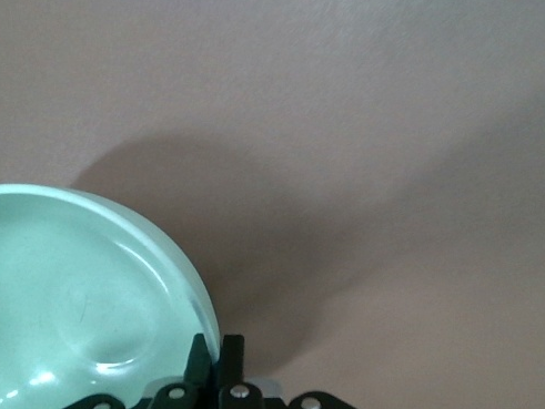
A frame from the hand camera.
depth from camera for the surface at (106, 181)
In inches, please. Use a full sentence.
Measured from the camera, the surface at (106, 181) is 7.7 inches away.
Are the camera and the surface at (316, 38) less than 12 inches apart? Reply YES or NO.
YES
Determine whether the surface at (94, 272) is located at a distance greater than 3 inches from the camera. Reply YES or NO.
YES
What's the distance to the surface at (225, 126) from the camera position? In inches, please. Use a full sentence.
Looking through the camera, the surface at (225, 126) is about 7.5 inches away.
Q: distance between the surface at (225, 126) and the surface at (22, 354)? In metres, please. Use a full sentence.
The direct distance between the surface at (225, 126) and the surface at (22, 354) works out to 0.135 metres.
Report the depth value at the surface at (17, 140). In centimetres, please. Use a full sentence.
The camera sees the surface at (17, 140) at a depth of 19.1 centimetres.
